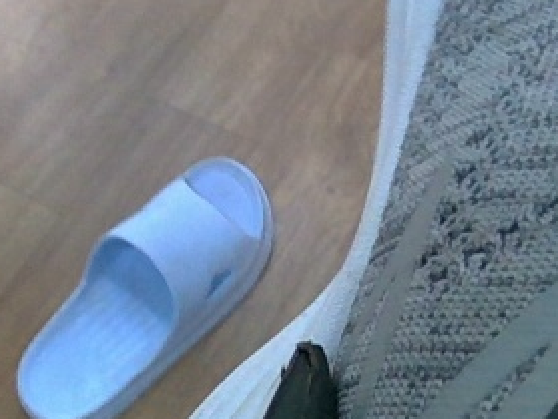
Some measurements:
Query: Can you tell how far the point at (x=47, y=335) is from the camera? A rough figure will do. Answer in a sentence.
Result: I'd estimate 0.57 m.
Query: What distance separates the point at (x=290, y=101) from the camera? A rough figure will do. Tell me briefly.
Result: Around 0.69 m.
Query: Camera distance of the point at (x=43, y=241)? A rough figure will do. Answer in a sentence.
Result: I'd say 0.63 m.
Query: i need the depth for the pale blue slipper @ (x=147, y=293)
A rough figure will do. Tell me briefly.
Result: About 0.58 m from the camera.
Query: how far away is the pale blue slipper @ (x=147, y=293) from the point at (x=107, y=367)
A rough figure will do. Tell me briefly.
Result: Just about 0.06 m.
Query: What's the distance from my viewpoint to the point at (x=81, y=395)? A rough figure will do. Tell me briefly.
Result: Roughly 0.56 m from the viewpoint.
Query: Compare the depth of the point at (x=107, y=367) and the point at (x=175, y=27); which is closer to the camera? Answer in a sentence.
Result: The point at (x=107, y=367) is nearer the lens.
